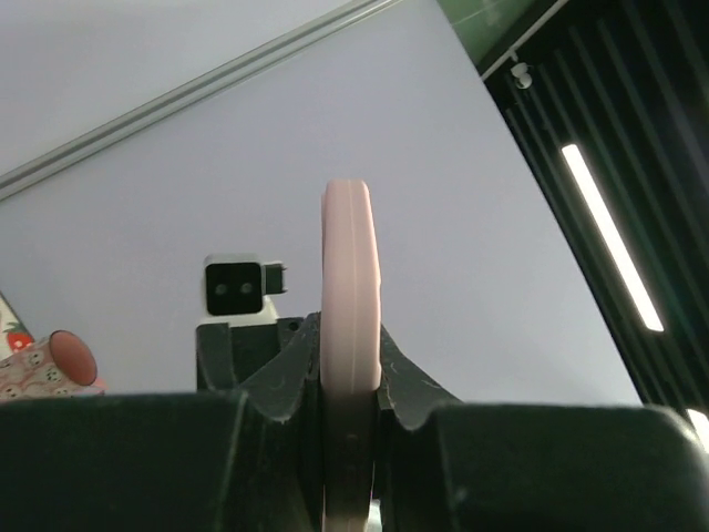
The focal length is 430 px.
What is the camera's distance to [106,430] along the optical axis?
3.2cm

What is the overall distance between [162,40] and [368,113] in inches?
14.22

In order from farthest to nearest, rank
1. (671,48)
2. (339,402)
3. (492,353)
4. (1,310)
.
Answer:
(671,48), (492,353), (1,310), (339,402)

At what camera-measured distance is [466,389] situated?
852 mm

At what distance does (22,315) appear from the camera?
0.748 m

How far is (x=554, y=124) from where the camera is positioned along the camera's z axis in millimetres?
2353

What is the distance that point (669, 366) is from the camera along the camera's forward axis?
2.404 m

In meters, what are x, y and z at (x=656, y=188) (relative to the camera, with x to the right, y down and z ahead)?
(1.378, -0.372, 1.961)

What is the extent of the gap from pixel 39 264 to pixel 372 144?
635 millimetres

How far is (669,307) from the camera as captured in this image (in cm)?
222.6

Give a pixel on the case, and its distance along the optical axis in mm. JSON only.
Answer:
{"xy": [351, 278], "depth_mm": 93}

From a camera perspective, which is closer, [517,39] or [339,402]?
[339,402]

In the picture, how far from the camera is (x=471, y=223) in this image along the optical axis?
0.836 meters

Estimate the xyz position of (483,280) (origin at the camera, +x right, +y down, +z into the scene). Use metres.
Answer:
(0.249, 0.021, 0.843)

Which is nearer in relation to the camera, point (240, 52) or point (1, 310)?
point (1, 310)

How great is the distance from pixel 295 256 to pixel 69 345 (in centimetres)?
38.0

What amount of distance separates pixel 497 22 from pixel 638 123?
78.6 cm

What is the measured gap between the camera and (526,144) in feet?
8.640
